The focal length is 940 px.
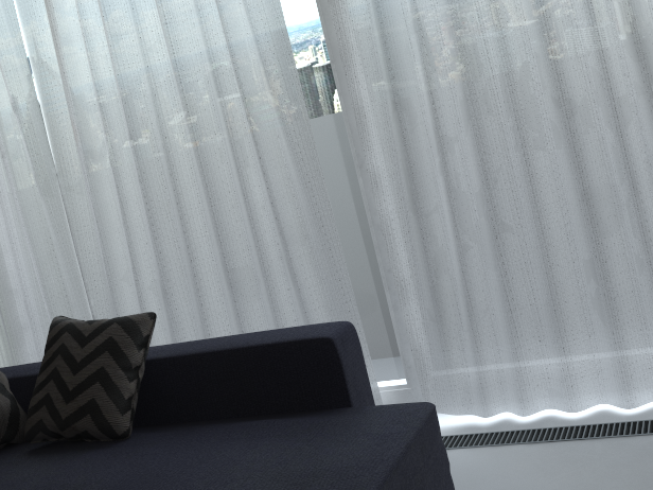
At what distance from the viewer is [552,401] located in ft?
10.1

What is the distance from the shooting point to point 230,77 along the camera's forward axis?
332 centimetres

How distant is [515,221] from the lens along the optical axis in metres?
3.00

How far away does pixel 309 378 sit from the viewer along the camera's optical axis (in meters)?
2.68

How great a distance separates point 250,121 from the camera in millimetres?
3246

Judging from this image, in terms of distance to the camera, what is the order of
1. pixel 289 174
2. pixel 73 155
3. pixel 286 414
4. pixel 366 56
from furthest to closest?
pixel 73 155 → pixel 289 174 → pixel 366 56 → pixel 286 414

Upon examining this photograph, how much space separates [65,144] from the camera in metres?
3.62

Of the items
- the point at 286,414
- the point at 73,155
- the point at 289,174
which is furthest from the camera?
the point at 73,155

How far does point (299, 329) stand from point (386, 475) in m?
0.73

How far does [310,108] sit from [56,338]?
1175 mm

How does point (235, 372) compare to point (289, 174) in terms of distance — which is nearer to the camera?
point (235, 372)

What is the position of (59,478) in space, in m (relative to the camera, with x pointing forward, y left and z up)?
(2.46, 0.69, -0.60)

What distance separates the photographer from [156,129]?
137 inches

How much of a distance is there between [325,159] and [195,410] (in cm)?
102

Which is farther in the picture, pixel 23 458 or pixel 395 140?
pixel 395 140

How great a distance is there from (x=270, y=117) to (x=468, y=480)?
1.38 m

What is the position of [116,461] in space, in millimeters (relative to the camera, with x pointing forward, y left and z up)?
(2511, 558, -572)

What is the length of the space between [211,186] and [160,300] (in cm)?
55

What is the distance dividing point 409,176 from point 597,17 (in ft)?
2.45

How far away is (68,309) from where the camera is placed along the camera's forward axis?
3.78 m

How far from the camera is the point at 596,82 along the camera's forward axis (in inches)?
111

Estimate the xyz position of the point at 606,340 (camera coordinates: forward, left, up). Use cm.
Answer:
(295, -86, -29)

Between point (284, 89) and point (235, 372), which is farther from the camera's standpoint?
point (284, 89)
